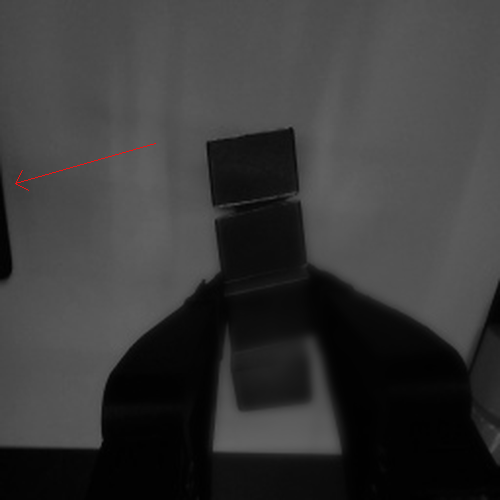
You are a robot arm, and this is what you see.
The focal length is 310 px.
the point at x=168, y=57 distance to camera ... 0.162 m
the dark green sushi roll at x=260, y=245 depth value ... 0.118 m
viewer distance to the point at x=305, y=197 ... 0.186 m
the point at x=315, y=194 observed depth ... 0.186 m
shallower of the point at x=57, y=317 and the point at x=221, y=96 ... the point at x=221, y=96
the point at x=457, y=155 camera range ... 0.187 m
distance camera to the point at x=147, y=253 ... 0.188 m
